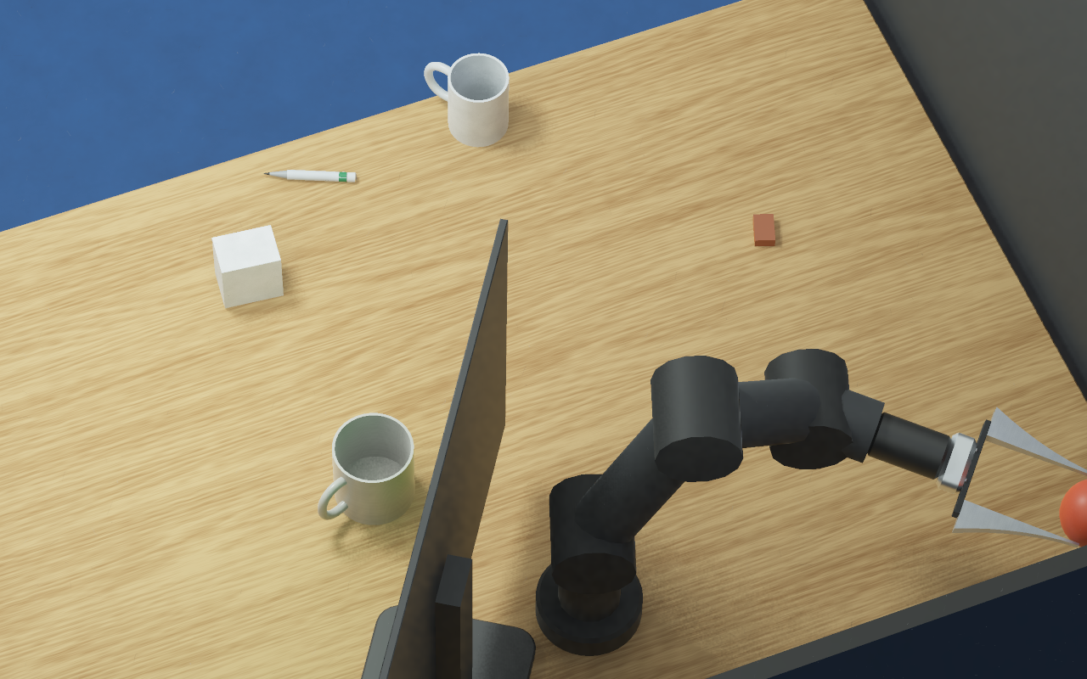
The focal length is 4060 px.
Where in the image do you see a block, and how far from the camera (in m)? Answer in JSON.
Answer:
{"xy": [247, 266], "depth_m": 4.403}

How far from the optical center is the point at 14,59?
18.719 feet

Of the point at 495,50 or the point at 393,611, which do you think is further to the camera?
the point at 495,50

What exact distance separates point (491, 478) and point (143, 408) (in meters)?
0.407

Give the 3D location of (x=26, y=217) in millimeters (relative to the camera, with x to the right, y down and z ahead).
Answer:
(-708, -167, 5559)

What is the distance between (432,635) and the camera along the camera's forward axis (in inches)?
156.90

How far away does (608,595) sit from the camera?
4.176 metres

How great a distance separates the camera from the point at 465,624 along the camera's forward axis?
401.7 centimetres

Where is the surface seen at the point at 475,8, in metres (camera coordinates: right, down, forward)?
(-0.096, -0.471, 5.768)

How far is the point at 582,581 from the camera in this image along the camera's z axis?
411.2 cm

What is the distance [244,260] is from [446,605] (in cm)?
62.3

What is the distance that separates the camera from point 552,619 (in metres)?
4.212

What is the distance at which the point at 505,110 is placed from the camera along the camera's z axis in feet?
14.948

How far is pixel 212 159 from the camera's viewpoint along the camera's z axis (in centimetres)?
561.7

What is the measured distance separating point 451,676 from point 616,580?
0.645 feet

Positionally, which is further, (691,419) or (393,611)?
(393,611)

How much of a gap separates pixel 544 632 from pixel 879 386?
1.575 feet

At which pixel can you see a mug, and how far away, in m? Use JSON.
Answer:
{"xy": [371, 470], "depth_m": 4.343}
